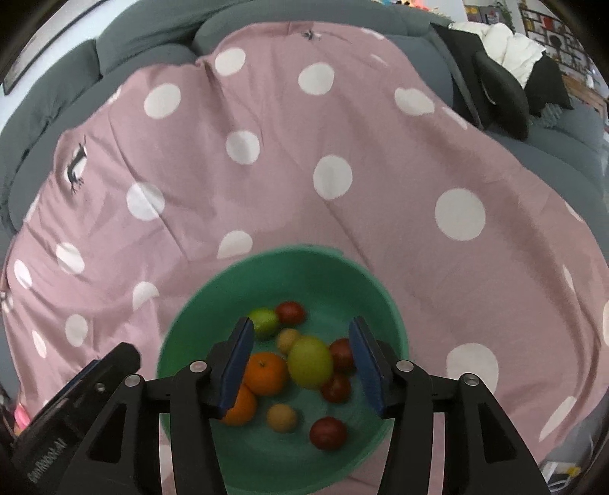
Q: Estimate the distance from the camera to pixel <264, 167>. Roughly is fine.
A: 39cm.
Q: I want to know how far the bigger yellow-green fruit seen at <310, 362> is from the camera. Roughly is fine.
A: 17cm.
Q: What distance is pixel <283, 80> from the camera at? Roughly is fine.
A: 32cm.
Q: depth from camera for the green bowl seen at <183, 343>
Roughly is fine.
A: 20cm.
Q: How far is pixel <359, 140> from me, looking through this camera? Roughly is fine.
A: 31cm.
Q: Measure how much further back pixel <351, 238> is relative to pixel <317, 442>. Roughly is fine.
A: 18cm.
